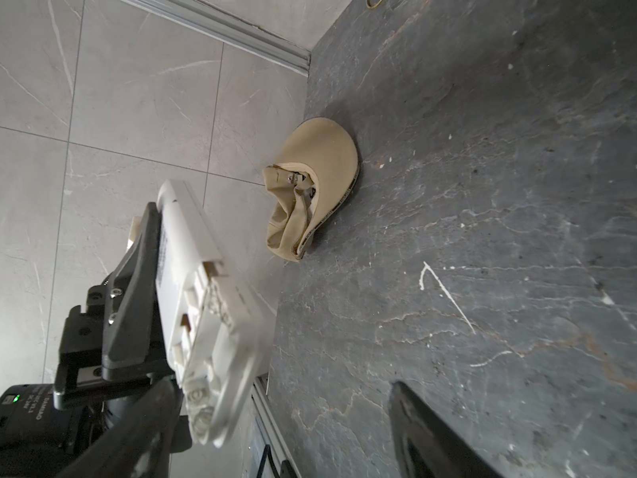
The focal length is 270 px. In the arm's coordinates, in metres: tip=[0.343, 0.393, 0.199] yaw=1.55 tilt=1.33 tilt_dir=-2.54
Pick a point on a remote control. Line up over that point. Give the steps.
Remote control: pixel (201, 298)
Going straight down, the gripper lands at: (561, 384)
Error right in the picture ≈ 0.011 m (as if seen from straight overhead; perspective puts the point's pixel left of the landing spot)
Error up in the picture ≈ 0.026 m
Picture right, in the arm's axes = (cos(yaw), sin(yaw)) = (cos(1.55), sin(1.55)) = (0.021, 1.000)
Picture up, in the arm's axes = (-sin(yaw), cos(yaw)) = (-1.000, 0.021)
Move = error right * picture right + error up * picture up = 0.011 * (0.021, 1.000) + 0.026 * (-1.000, 0.021) = (-0.026, 0.012) m
Goal = tip + move = (0.343, 0.393) + (-0.026, 0.012) = (0.317, 0.405) m
Length of the move = sqrt((-0.026)^2 + 0.012^2) = 0.029 m
Already lined up (within 0.02 m)? 0.029 >= 0.02, so no
